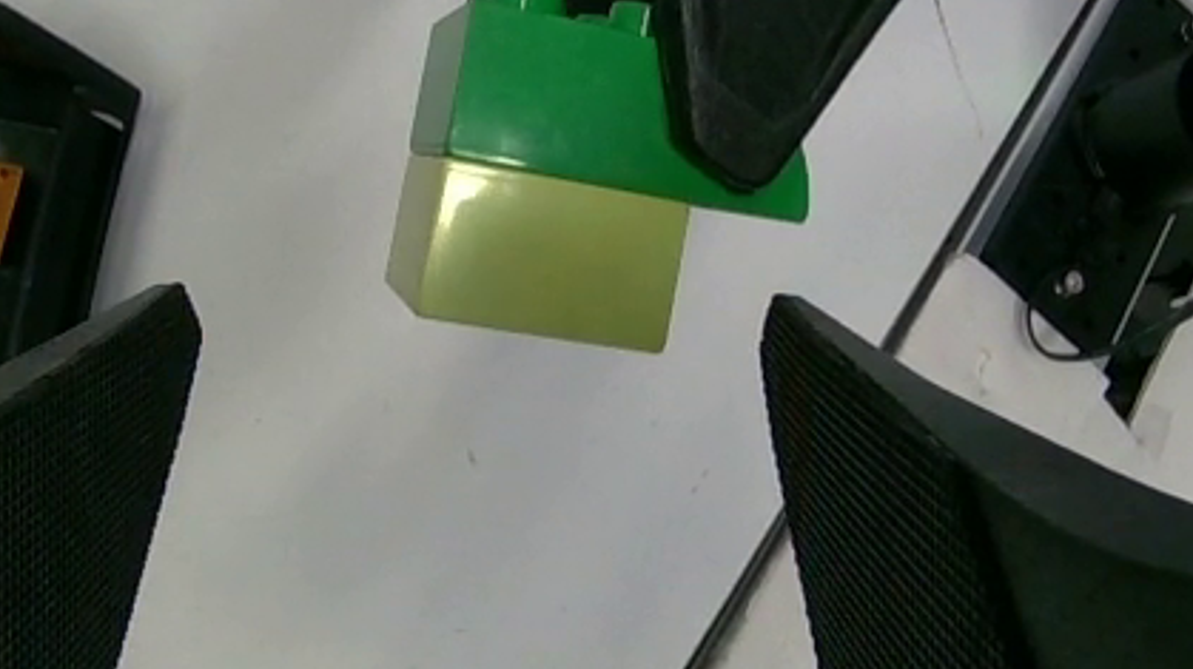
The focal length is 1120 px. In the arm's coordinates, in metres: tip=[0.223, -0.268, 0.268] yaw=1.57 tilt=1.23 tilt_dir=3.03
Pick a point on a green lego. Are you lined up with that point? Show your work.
Green lego: pixel (536, 89)
Spot straight below the gripper: (473, 312)
Gap right in the image ≈ -0.001 m
Gap up in the image ≈ 0.020 m
Image right, in the arm's axes = (cos(yaw), sin(yaw)) = (cos(1.57), sin(1.57)) = (0.001, 1.000)
Image up, in the arm's axes = (-sin(yaw), cos(yaw)) = (-1.000, 0.001)
Move = gap right * image right + gap up * image up = -0.001 * (0.001, 1.000) + 0.020 * (-1.000, 0.001) = (-0.020, -0.001) m
Goal = tip + move = (0.223, -0.268) + (-0.020, -0.001) = (0.203, -0.269) m
Distance to move = sqrt((-0.020)^2 + (-0.001)^2) = 0.02002 m
Lined up (within 0.02 m)? 0.02002 >= 0.02, so no
